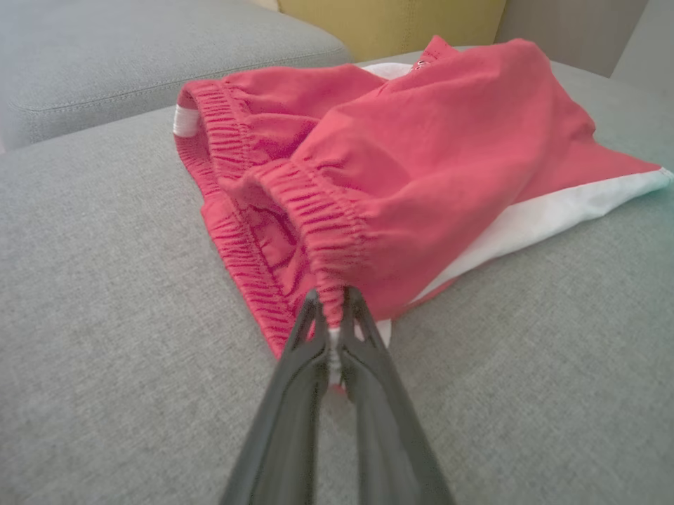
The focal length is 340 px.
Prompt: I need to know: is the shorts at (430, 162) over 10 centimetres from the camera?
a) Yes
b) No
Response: a

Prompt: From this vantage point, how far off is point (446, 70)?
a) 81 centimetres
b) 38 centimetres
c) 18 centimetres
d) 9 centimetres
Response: c

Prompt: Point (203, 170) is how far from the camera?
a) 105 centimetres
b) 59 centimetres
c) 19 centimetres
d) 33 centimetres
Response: c

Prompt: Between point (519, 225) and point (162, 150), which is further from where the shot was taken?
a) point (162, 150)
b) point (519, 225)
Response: a

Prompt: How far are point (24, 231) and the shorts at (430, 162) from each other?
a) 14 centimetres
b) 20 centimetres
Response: b

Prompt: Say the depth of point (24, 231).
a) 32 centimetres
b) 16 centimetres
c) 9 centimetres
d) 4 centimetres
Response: b

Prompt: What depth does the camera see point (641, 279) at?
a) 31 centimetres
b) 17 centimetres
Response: b

